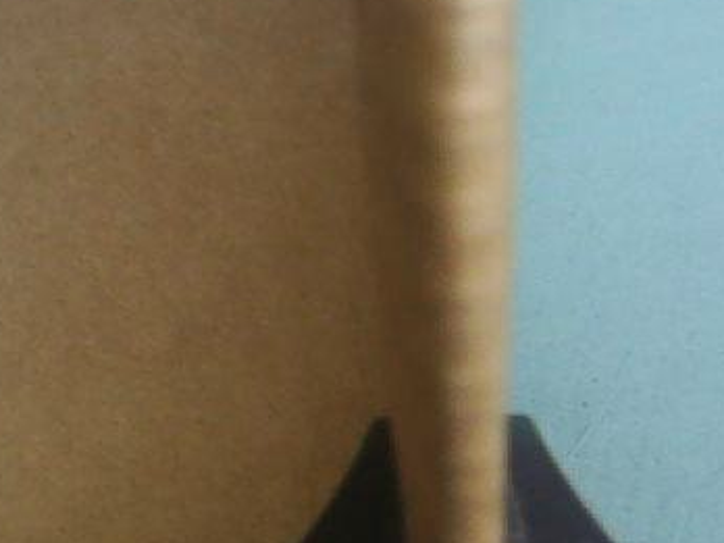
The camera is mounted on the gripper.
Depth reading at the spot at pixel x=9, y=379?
around 0.187 metres
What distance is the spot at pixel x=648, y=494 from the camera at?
around 0.366 metres
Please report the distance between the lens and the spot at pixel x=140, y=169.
around 0.176 metres
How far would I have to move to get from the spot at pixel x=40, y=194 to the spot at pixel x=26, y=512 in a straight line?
around 0.057 metres
